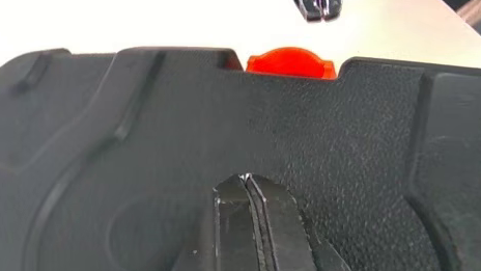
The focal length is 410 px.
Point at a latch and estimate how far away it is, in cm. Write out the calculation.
Position in the image: (290, 61)
Opposite edges: (249, 58), (332, 65)
Size in the image = √((332 − 249)² + (65 − 58)²) = 83 px
Real size ≈ 3.2 cm
Depth = focal length × real size / size in the image = 410 × 3.2 / 83 = 15.8 cm
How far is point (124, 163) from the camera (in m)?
0.126
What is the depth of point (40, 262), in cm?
11.4
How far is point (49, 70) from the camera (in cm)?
16.6
